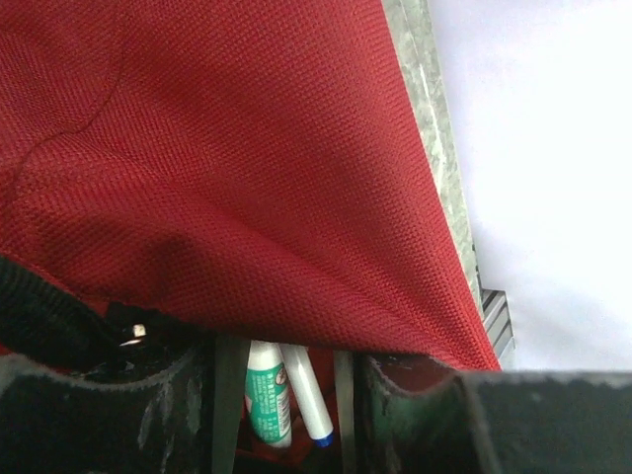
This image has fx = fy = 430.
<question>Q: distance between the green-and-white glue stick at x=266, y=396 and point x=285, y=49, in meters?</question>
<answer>Approximately 0.132 meters.</answer>
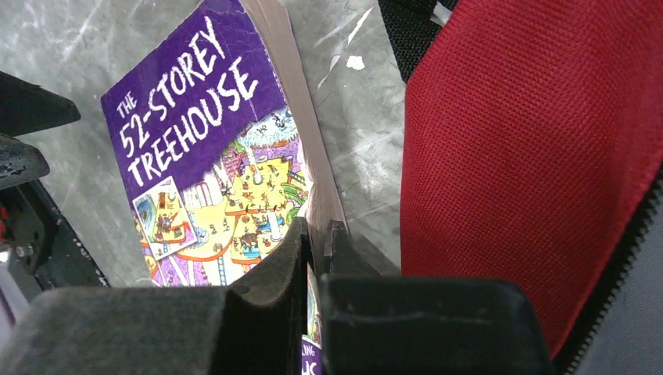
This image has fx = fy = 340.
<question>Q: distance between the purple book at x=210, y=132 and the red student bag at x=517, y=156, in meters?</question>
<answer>Approximately 0.132 meters.</answer>
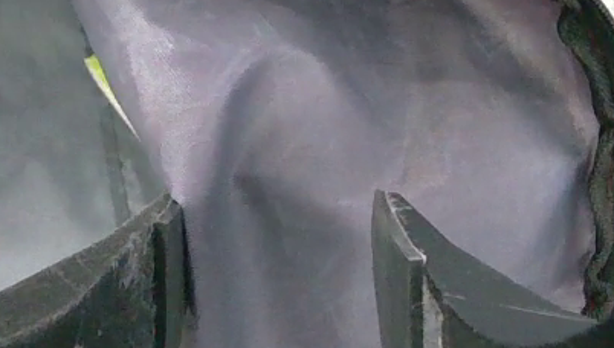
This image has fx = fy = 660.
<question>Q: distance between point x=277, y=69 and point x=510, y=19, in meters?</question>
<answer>Approximately 0.072 meters.</answer>
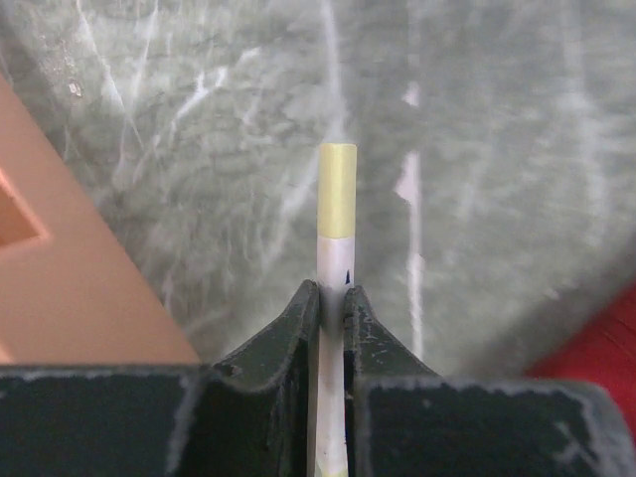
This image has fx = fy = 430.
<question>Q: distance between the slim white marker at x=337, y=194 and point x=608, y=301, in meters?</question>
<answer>Approximately 0.164 meters.</answer>
